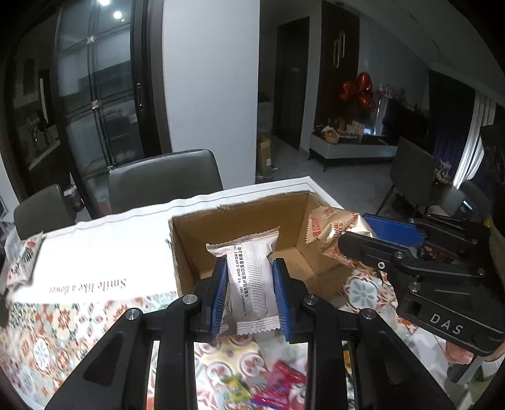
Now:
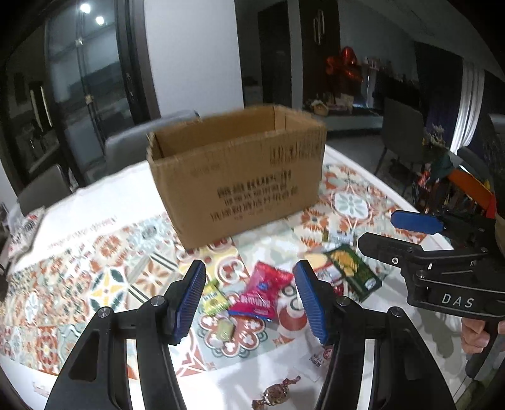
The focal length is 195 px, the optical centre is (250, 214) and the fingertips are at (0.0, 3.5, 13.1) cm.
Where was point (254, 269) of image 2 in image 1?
[273, 367]
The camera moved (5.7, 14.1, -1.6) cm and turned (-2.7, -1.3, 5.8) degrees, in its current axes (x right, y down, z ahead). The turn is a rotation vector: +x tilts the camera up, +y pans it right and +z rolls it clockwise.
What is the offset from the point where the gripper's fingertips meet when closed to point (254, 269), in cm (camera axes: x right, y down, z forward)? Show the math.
In image 1: (273, 367)
Lens distortion: too large to triangulate
Estimated depth ≈ 24.4 cm
Right of the camera ≈ 0.6 cm
Down from the camera ≈ 7.1 cm
From the fingertips = (right, down, depth) - fingertips = (0.6, 7.1, 24.4) - (0.0, 3.5, 13.1) = (0.6, 3.6, 11.3) cm
Between the fingers? no
